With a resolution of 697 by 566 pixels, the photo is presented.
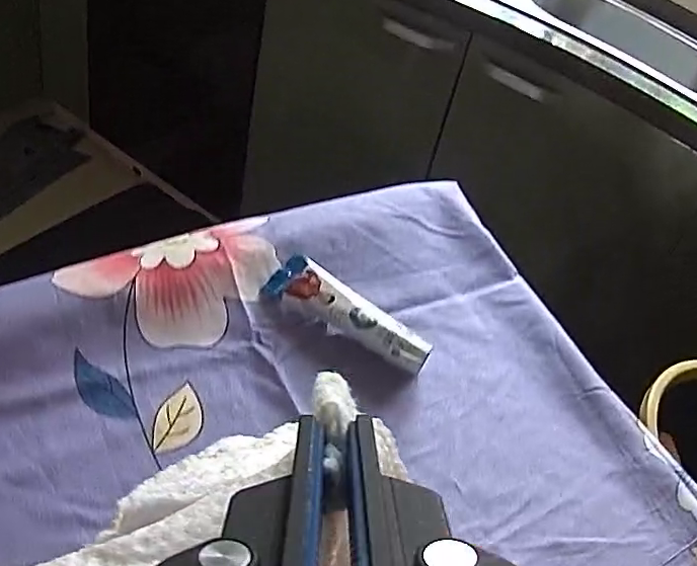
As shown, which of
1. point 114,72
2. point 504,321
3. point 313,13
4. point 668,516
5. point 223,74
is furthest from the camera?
point 114,72

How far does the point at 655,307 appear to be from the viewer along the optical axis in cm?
87.6

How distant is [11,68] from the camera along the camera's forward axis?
1555 mm

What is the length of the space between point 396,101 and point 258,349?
2.270ft

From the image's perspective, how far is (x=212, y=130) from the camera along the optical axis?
4.365 ft

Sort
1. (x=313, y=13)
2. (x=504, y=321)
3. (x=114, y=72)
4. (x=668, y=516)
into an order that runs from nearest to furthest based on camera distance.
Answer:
(x=668, y=516)
(x=504, y=321)
(x=313, y=13)
(x=114, y=72)

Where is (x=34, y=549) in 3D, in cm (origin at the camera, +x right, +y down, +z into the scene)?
(-16.9, 14.5, 28.5)

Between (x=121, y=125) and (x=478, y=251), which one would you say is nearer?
(x=478, y=251)

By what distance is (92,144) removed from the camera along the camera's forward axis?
5.705 ft

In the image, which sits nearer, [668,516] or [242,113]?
[668,516]

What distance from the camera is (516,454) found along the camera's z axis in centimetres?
39.6

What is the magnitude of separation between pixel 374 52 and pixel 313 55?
0.132 metres

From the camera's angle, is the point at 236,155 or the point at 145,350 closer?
the point at 145,350

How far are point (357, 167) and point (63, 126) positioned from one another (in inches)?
45.24

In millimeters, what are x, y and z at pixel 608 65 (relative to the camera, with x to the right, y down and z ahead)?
(357, -297, 766)

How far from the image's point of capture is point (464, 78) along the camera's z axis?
0.896m

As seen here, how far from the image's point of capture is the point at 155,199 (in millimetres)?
1605

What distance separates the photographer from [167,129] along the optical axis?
4.698ft

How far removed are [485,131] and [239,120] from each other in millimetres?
559

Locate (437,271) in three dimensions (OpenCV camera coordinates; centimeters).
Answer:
(7.1, -0.9, 49.7)

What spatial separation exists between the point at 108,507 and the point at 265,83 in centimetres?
98.5

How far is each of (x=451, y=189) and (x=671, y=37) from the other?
2.595 ft

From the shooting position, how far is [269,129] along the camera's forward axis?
121.5 centimetres
